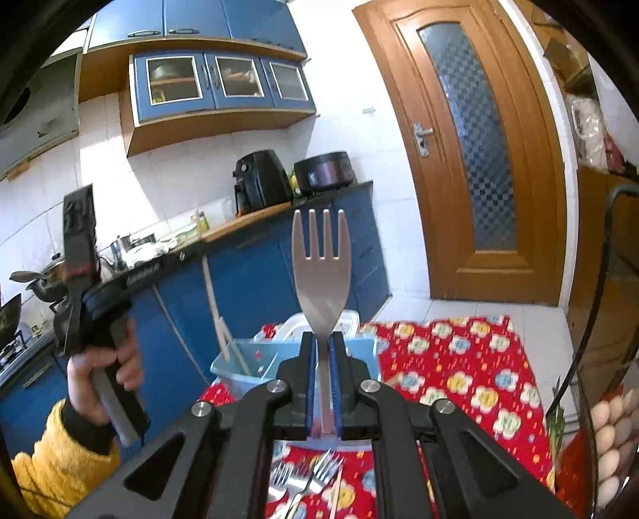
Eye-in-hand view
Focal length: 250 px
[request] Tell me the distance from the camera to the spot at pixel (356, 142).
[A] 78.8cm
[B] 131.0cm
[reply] B
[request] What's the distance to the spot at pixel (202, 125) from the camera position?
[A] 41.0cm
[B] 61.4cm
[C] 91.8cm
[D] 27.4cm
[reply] C
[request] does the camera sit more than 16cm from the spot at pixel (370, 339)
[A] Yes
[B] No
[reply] A
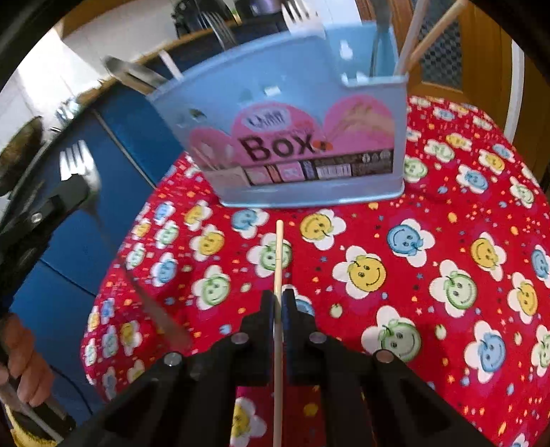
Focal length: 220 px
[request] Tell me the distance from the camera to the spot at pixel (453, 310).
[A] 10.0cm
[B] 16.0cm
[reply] A
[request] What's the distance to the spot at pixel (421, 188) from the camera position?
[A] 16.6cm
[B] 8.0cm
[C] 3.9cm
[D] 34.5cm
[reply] A
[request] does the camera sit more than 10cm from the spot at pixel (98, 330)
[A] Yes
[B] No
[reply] A
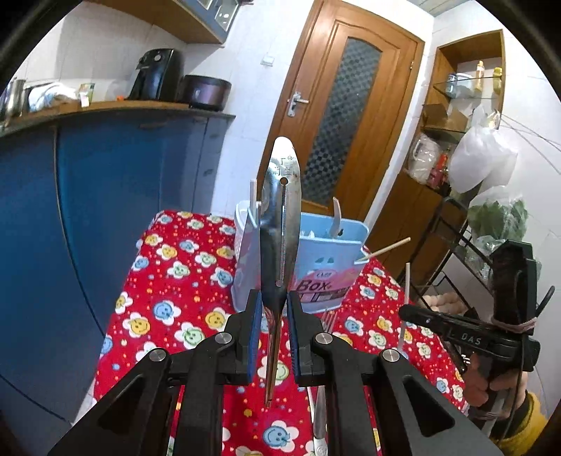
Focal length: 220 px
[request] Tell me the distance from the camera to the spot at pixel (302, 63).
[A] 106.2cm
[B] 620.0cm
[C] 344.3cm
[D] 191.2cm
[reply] A
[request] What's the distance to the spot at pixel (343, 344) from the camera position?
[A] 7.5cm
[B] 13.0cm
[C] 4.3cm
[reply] A
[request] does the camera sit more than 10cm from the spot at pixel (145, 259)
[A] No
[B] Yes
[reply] B
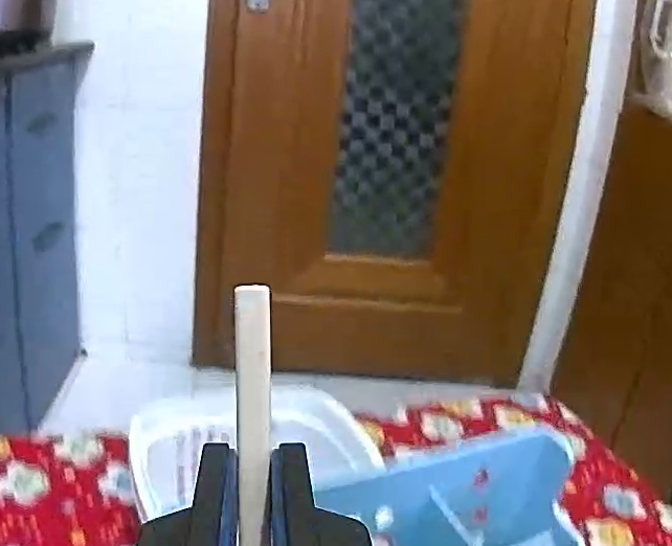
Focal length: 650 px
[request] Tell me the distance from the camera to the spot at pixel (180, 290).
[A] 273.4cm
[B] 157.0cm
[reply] B
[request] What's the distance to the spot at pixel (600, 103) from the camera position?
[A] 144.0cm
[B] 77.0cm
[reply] A
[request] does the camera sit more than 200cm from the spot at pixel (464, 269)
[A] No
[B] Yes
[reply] A
